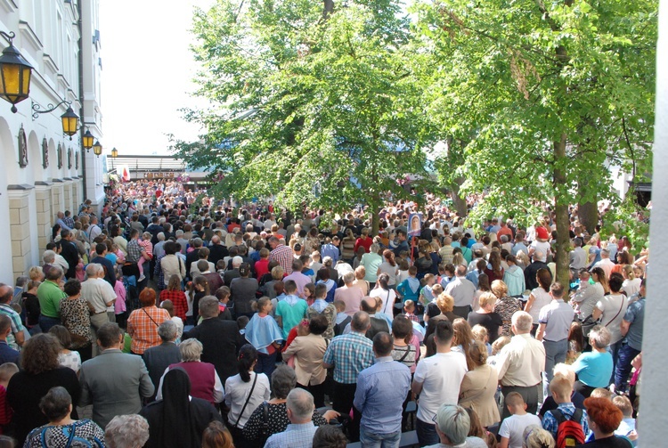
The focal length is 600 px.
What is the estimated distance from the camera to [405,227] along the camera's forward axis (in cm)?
1473

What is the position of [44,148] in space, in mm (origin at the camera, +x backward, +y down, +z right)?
(-14086, -1782, -6822)

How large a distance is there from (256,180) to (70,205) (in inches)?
352

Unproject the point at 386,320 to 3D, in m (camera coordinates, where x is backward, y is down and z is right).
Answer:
(-6.72, 1.08, 0.58)

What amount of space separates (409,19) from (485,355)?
16.5 metres

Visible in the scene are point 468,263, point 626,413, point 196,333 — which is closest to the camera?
point 626,413

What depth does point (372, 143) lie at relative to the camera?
13.5 meters

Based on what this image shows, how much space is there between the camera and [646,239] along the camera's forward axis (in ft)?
25.4

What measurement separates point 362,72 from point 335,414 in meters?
9.41

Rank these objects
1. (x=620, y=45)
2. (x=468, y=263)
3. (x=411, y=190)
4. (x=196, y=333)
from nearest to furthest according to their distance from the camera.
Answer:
(x=196, y=333) → (x=620, y=45) → (x=468, y=263) → (x=411, y=190)

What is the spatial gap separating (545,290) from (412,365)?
282 centimetres

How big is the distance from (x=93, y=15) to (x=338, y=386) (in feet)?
96.5

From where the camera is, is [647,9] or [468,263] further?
[468,263]

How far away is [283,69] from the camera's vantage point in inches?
594

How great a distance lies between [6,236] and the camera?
1055 centimetres

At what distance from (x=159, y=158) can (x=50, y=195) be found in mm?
46660

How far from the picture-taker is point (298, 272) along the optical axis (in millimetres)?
8750

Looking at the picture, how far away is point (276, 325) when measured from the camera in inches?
268

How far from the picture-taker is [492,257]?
949cm

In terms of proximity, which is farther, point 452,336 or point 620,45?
point 620,45

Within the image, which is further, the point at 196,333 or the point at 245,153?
the point at 245,153

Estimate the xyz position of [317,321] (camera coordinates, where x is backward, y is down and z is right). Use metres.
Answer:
(-5.92, 0.97, -0.16)

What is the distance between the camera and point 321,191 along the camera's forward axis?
13453 mm
